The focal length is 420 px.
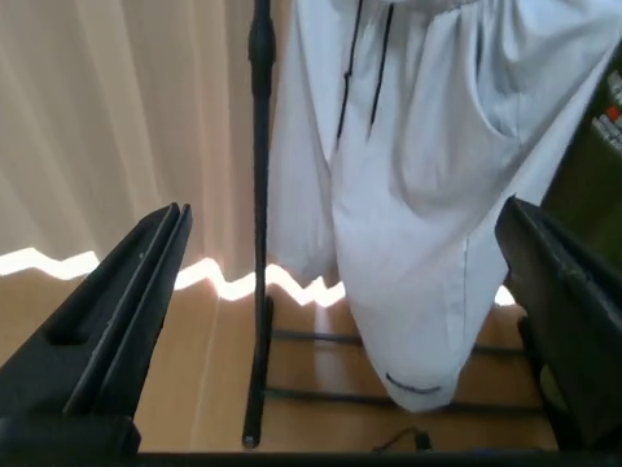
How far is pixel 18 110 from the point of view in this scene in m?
0.833

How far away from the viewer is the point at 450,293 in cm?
52.7

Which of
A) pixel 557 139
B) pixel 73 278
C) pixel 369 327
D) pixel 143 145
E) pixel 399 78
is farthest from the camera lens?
pixel 73 278

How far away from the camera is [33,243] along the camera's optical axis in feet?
3.709

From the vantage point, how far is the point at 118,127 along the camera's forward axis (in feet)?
2.859

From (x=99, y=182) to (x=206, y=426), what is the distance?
60.7 centimetres

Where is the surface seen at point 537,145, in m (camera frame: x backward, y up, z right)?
(-0.398, 0.083, 0.213)

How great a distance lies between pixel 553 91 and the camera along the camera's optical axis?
1.224ft

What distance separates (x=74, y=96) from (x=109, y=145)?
0.395 ft

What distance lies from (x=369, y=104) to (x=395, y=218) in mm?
162

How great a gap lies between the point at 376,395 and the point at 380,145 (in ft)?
2.270

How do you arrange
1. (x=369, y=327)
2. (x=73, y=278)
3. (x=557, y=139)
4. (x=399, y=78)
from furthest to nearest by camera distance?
(x=73, y=278) > (x=369, y=327) > (x=399, y=78) > (x=557, y=139)

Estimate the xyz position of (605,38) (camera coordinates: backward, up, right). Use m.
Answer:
(-0.333, 0.154, 0.233)

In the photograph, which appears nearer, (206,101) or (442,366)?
(442,366)

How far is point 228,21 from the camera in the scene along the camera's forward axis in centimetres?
69.6

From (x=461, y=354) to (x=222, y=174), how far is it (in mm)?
605

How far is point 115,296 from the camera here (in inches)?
3.60

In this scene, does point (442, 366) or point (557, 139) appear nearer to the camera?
point (557, 139)

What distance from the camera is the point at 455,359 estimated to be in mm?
587

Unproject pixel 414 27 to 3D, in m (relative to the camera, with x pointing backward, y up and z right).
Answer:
(-0.445, 0.216, 0.108)

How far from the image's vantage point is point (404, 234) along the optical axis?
1.960ft

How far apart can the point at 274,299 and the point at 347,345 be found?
243mm

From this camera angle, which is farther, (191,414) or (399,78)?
(191,414)
